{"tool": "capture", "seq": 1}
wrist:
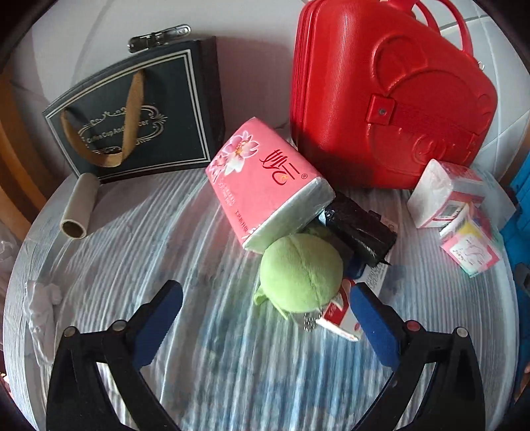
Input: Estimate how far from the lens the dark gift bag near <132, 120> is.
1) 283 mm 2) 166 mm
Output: 2
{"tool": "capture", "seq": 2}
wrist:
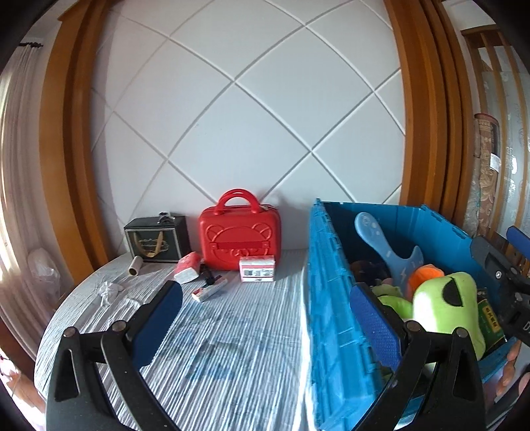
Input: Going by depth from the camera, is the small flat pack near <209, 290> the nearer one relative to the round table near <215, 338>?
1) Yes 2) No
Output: 2
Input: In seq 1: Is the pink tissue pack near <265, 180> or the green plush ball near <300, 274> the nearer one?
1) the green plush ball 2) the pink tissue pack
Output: 1
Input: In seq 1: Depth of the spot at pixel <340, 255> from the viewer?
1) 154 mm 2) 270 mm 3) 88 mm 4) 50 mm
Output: 1
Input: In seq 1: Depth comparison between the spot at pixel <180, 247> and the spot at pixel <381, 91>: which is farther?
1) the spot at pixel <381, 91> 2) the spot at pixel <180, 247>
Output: 2
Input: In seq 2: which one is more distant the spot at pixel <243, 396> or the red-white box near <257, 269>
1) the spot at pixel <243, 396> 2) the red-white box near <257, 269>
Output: 2
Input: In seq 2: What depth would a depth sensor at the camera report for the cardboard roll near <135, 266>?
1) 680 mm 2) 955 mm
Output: 1
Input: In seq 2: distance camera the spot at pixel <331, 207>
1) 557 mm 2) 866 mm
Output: 1
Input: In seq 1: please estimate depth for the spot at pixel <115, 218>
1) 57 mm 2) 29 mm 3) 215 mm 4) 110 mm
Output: 3
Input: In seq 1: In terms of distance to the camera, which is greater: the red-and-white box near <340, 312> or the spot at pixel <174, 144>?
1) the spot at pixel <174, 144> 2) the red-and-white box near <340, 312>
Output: 1
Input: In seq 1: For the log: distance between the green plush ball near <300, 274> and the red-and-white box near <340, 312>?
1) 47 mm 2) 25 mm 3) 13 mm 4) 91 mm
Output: 1
